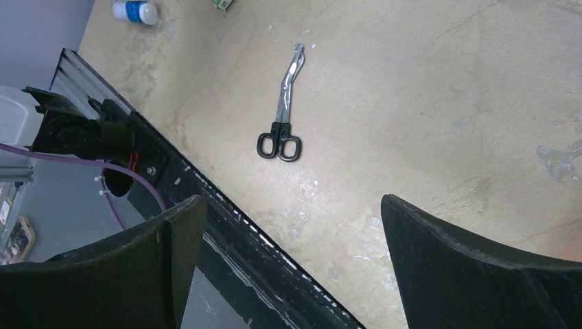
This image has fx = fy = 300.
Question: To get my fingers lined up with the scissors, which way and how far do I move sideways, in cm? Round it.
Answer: left: 2 cm

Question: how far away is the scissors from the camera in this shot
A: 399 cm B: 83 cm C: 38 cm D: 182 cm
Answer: C

